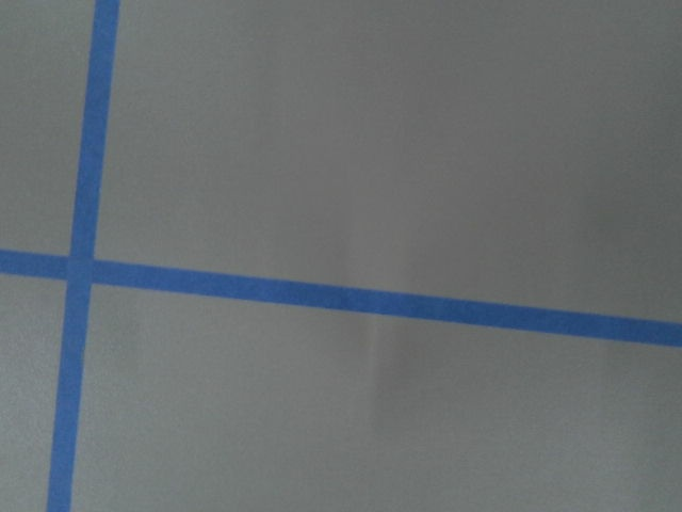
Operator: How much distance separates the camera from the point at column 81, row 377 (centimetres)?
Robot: 22cm or so.
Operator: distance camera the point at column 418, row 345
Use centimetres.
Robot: 21cm, roughly.
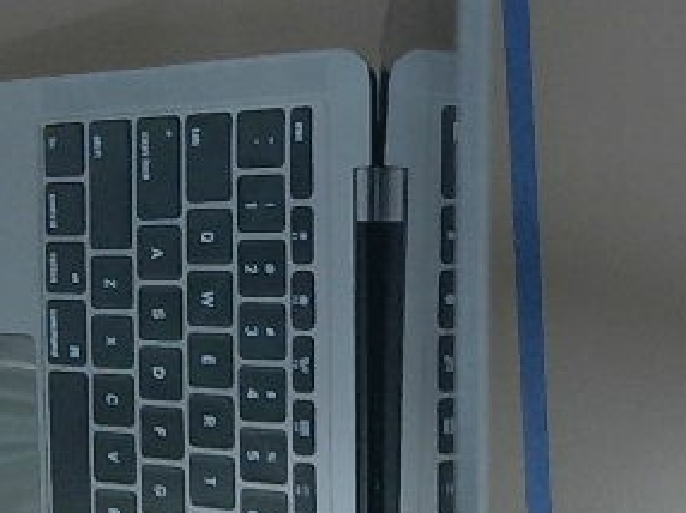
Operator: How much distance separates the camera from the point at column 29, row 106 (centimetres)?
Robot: 38cm or so.
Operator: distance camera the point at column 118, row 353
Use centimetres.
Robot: 35cm, roughly.
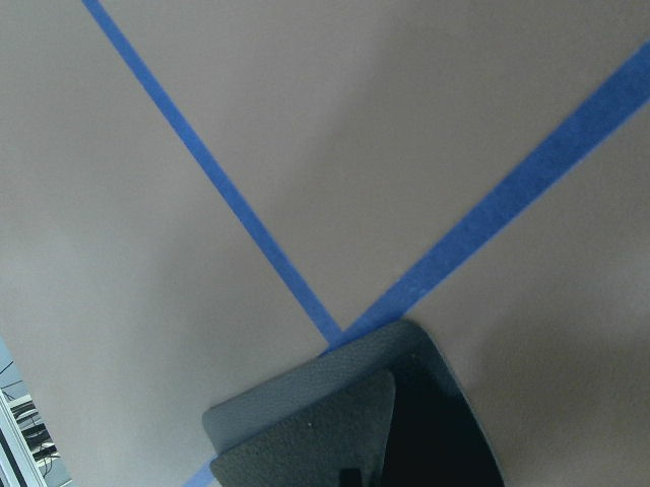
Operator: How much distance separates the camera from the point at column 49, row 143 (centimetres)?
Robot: 32cm or so.
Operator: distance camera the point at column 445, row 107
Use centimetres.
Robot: 14cm, roughly.
